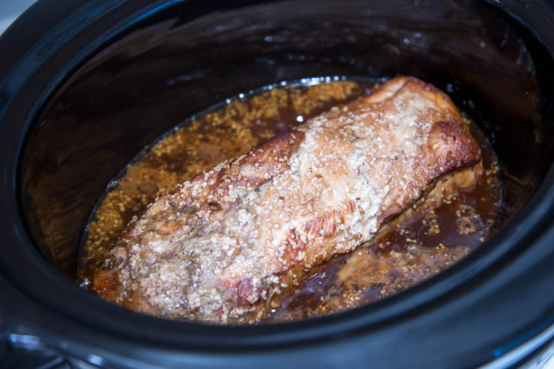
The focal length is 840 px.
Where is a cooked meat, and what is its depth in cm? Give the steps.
Position in the image: (289, 208)
Edge pixels: (105, 298), (461, 118)
Span in pixels = √((461 − 105)² + (298 − 118)²) = 399 px
True span ≈ 21.0 cm
Depth = focal length × true span ÷ span in pixels = 840 × 21.0 ÷ 399 = 44.2 cm
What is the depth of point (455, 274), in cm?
34.5
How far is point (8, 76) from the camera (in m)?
0.418
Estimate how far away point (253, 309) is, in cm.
42.4
